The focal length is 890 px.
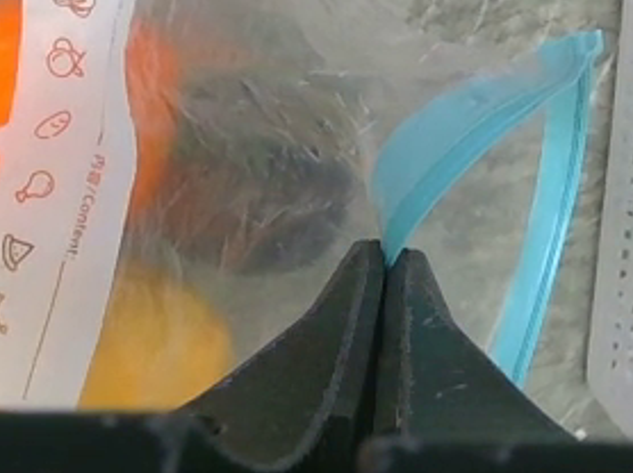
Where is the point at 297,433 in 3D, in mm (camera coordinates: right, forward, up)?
(-1, 76, -16)

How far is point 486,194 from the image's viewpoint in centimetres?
39.2

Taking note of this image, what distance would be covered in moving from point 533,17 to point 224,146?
0.151m

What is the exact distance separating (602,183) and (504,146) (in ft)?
0.208

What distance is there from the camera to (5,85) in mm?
240

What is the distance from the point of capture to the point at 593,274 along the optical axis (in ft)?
1.406

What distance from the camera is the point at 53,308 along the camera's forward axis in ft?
0.768

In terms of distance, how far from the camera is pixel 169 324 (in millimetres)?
278

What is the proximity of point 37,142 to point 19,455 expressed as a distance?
0.207 m

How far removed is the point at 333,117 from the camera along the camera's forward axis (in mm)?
354

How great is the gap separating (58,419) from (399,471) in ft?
0.044

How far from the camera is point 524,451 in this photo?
0.033 m

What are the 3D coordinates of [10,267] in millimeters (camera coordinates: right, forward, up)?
(-76, 234, -7)

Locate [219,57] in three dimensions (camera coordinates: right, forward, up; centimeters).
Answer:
(-3.5, 33.1, 6.6)

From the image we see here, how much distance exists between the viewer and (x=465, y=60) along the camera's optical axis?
37.2cm

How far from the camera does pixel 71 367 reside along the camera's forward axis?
23.5cm
